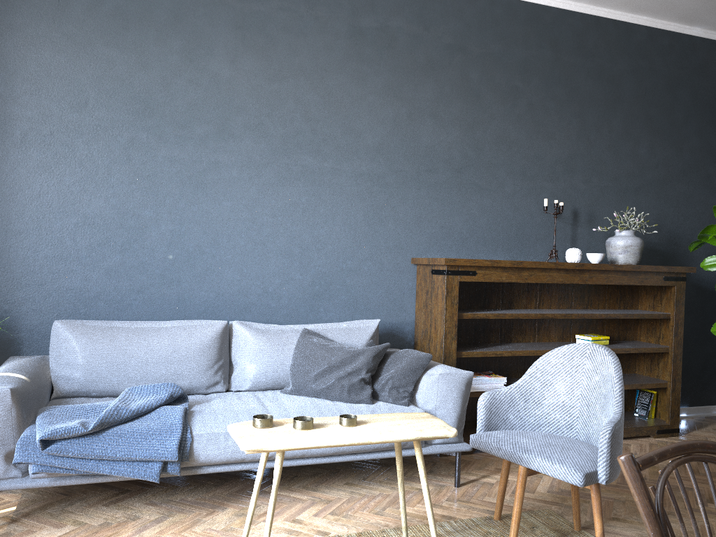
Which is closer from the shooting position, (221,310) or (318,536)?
(318,536)

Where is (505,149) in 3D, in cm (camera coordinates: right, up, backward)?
(100, 88, -421)

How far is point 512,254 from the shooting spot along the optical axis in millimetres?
4264

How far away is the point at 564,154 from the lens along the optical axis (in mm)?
4380

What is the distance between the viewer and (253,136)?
11.9 feet

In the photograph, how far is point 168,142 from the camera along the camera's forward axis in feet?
11.4

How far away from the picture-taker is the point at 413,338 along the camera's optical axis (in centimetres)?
403

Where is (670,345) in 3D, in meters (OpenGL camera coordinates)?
(2.14, -0.46, -4.25)

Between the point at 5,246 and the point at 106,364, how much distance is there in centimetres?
86

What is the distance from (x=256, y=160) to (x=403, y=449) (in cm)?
184

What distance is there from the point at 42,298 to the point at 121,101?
45.0 inches

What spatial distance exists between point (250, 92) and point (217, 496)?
2.23 meters

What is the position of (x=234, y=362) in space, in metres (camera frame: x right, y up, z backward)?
(-0.67, -0.46, -3.37)

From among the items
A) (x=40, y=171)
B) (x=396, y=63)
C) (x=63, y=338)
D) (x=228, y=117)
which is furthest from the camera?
(x=396, y=63)

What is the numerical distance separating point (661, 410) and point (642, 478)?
376 cm

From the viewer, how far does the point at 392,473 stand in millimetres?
3342

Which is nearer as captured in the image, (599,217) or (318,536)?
(318,536)

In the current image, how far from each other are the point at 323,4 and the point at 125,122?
54.3 inches

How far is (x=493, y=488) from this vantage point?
3.16 meters

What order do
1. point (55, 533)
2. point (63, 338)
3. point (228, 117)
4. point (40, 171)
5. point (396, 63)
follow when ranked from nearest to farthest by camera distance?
1. point (55, 533)
2. point (63, 338)
3. point (40, 171)
4. point (228, 117)
5. point (396, 63)

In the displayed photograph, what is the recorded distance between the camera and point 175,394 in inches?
113

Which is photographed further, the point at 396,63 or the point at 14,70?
the point at 396,63

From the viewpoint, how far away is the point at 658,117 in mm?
4653
